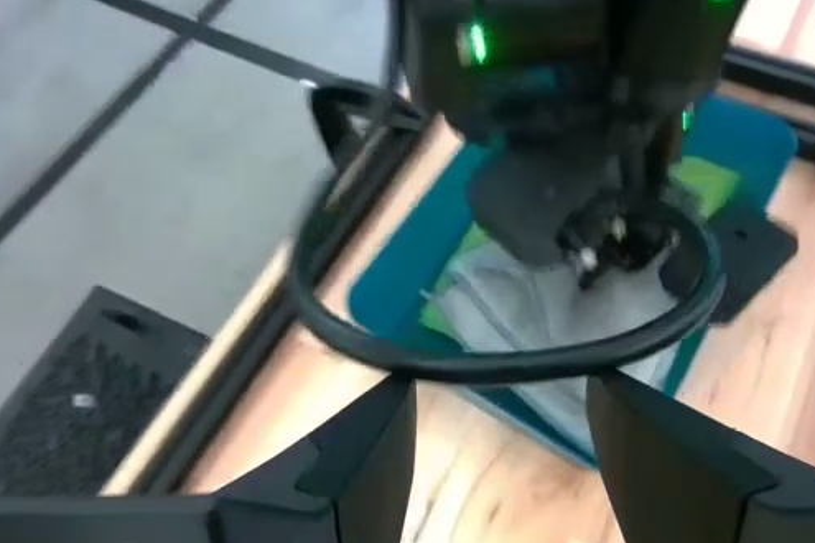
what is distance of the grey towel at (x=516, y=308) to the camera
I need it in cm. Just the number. 32.6
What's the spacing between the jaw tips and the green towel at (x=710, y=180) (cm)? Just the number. 33.5
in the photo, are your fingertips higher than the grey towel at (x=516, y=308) no
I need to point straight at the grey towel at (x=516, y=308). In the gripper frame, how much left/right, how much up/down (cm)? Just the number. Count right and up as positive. 3.0, -6.2
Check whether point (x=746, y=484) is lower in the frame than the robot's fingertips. yes
